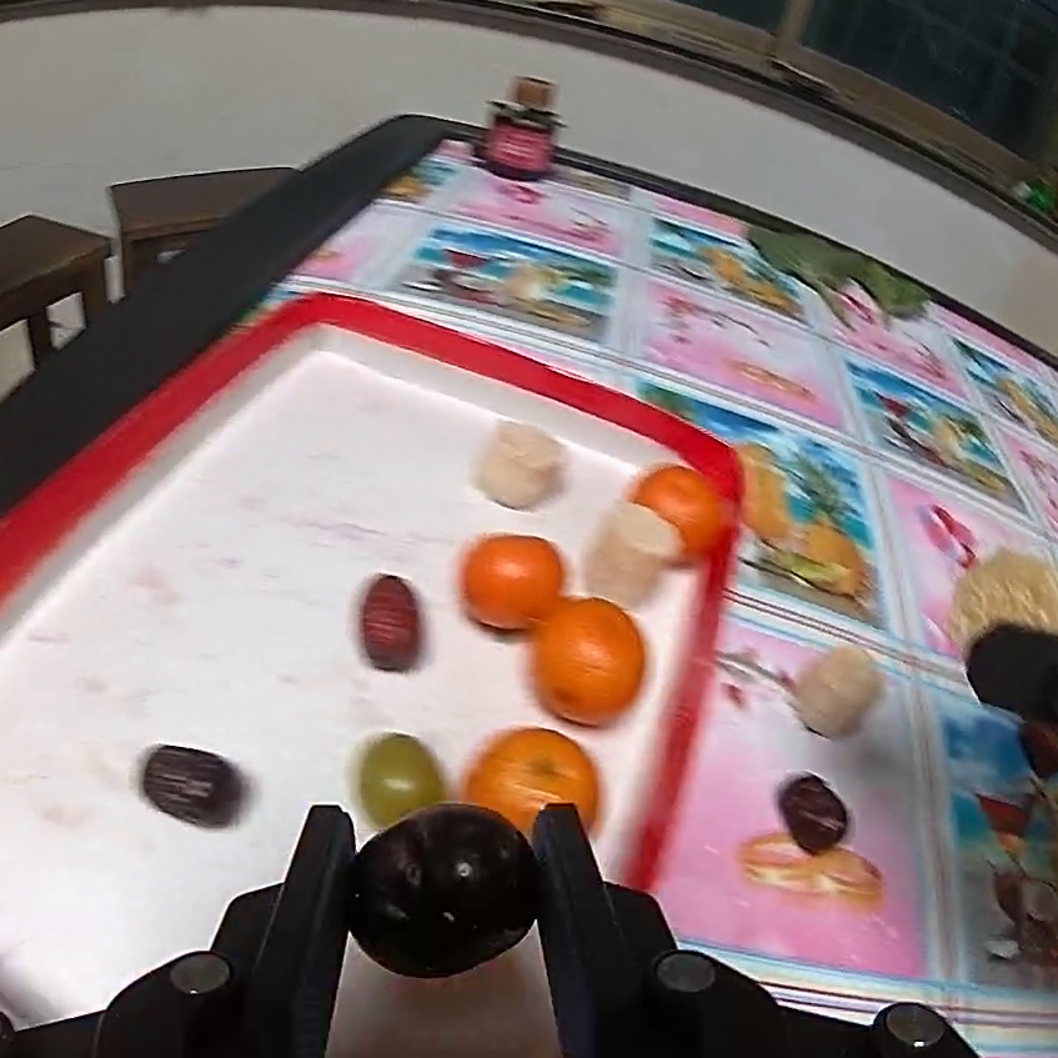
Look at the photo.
**Question:** If you read the image row by row starting at the top edge, which of the dark purple round plum at <442, 917> or the round orange tangerines at <588, 661> comes up first?
**Answer:** The round orange tangerines

**Question:** Suppose the red-rimmed white plastic tray at <180, 561> gets bumped rightward in the photo. Does that move it toward the centre?
**Answer:** Yes

**Question:** Trimming the image upward from its lower edge, which of the pale cut cylinders at <520, 461> or the dark purple round plum at <442, 917> is the last to be trimmed off?
**Answer:** The pale cut cylinders

